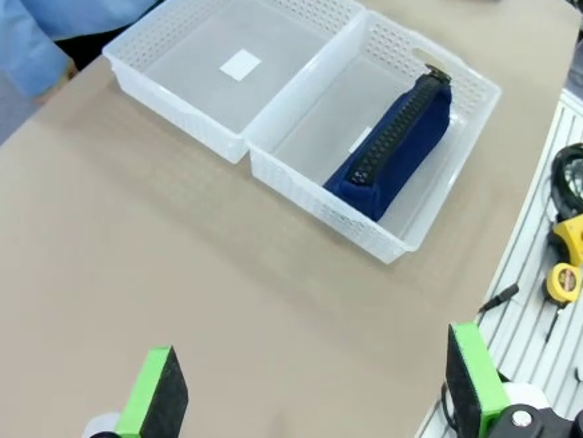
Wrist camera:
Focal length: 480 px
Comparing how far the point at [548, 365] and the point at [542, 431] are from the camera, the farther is the point at [548, 365].
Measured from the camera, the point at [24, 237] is 49.7 centimeters away.
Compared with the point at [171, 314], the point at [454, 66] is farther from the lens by 11.8 centimeters.
